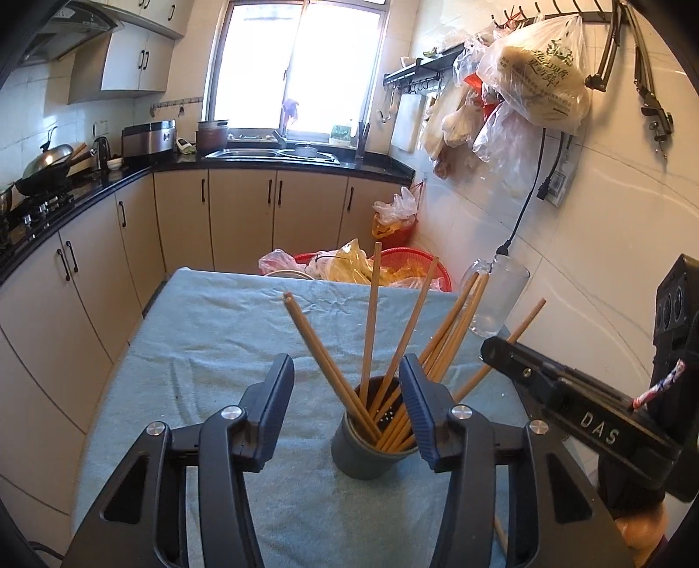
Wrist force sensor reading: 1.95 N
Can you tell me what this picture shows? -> It shows a gripper reaching toward a dark cup of wooden chopsticks on a table covered with a blue cloth in a kitchen.
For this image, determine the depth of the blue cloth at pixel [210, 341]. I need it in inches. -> 13.8
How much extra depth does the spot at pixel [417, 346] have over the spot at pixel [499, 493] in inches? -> 8.0
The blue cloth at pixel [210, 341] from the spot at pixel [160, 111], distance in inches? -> 76.8
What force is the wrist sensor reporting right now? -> 1.95 N
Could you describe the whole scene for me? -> A kitchen with light cabinets and dark countertops runs around a bright window, with a stove on the left and plastic bags hanging on the tiled wall to the right. In front, a table with a blue cloth holds a dark cup full of wooden sticks and a clear mug. The black jaws of a gripper frame the cup, and part of a device marked DAS is visible on the right.
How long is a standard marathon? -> About 42.2 kilometres
